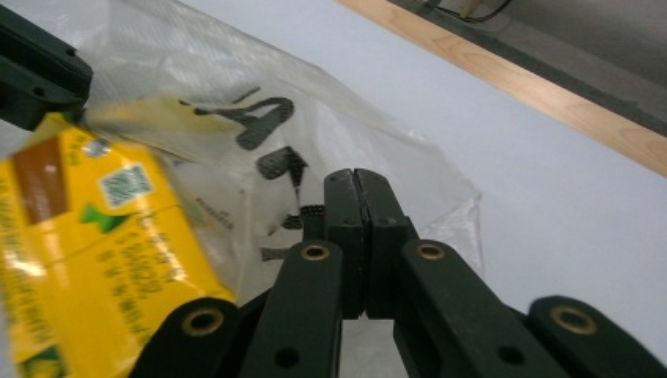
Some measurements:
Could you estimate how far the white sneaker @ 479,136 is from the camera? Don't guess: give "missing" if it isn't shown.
missing
